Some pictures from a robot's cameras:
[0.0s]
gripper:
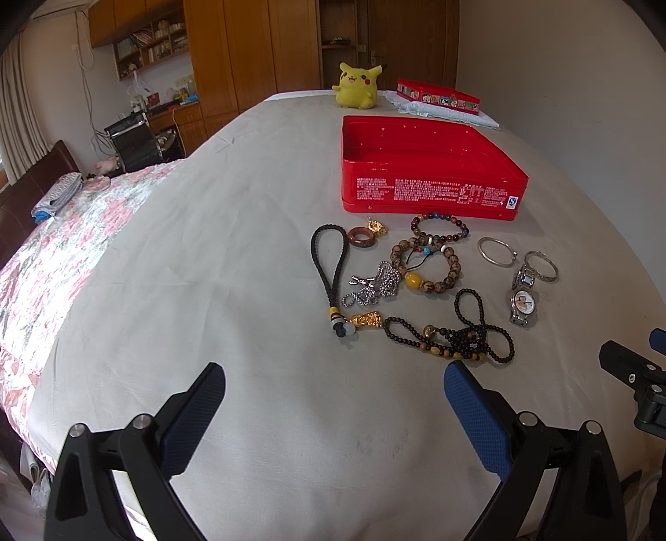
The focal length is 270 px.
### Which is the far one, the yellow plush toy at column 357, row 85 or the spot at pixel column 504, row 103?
spot at pixel column 504, row 103

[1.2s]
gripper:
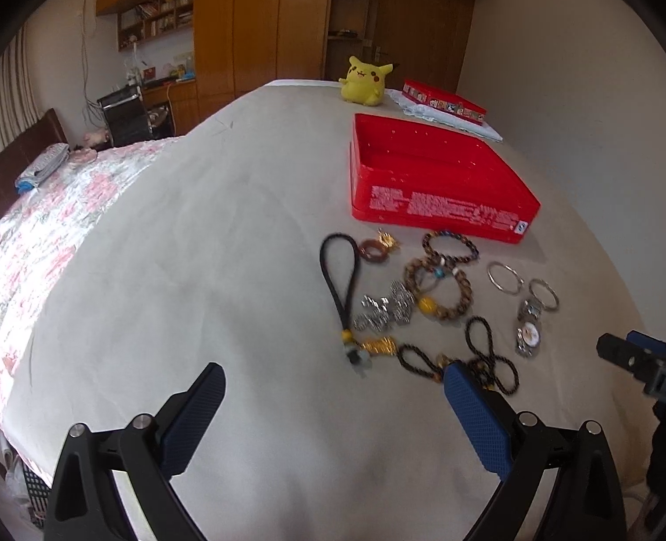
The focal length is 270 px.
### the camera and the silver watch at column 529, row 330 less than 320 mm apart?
Yes.

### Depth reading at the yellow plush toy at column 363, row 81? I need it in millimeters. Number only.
639

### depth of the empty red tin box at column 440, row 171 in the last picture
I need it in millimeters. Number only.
425

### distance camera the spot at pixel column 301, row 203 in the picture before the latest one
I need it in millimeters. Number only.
343

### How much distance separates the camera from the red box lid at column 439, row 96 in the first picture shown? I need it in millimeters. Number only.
700

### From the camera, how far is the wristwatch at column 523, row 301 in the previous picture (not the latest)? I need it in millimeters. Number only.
204

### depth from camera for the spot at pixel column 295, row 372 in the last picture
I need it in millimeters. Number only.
179

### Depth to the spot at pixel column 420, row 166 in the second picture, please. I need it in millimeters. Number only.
428

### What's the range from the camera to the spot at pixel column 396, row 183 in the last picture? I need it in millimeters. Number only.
266

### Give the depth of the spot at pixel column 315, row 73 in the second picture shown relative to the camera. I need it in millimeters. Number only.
1750

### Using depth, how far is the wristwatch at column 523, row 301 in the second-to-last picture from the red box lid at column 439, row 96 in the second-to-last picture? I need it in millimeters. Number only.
796

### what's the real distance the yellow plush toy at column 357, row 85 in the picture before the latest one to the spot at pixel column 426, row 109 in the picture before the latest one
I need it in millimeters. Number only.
222

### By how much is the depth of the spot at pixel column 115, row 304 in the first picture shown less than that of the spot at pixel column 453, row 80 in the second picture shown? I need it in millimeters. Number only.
1855

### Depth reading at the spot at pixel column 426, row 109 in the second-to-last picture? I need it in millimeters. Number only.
690

